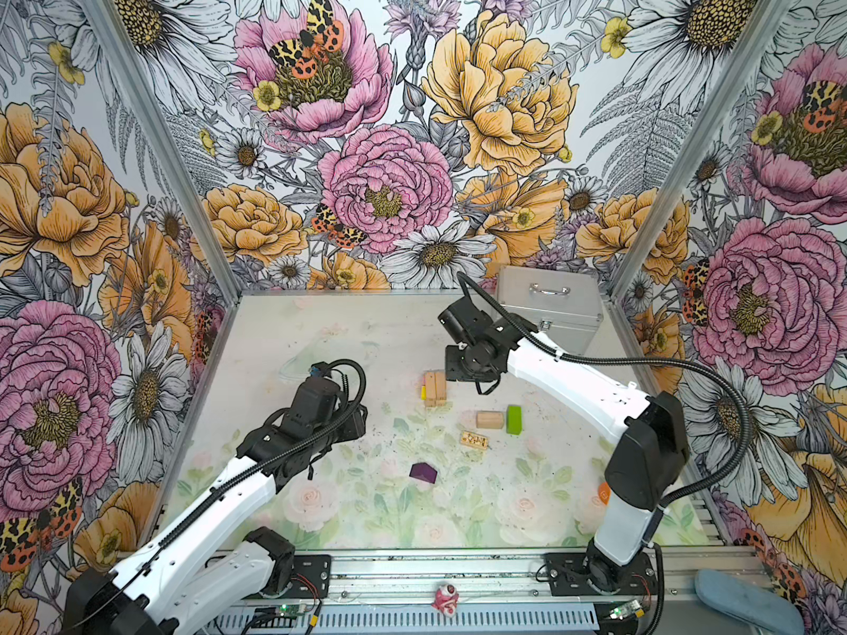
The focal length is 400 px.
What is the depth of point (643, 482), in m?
0.471
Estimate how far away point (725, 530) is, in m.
0.857
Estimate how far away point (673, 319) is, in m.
1.028
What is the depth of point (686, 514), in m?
0.832
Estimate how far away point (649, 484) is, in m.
0.468
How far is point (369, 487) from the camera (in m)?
0.863
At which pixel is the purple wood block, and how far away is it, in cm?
(426, 473), 87.7 cm
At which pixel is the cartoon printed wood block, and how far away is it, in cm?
(475, 441), 91.7 cm
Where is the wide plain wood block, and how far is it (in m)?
(485, 419), 0.935 m
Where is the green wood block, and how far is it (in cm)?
(514, 415), 94.5 cm
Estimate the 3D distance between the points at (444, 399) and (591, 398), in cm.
49.2
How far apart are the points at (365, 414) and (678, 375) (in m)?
0.787
